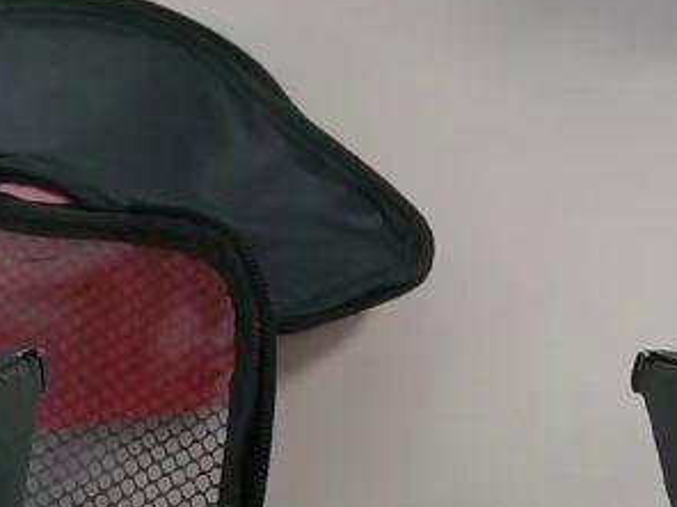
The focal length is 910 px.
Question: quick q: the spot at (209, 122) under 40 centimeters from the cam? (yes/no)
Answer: yes

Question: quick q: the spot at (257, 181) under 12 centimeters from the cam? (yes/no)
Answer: no

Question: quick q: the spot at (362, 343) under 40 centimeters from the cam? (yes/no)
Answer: yes

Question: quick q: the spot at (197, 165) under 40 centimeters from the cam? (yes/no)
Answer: yes

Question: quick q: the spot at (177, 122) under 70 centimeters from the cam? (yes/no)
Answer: yes

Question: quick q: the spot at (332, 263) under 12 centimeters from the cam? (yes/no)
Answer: no

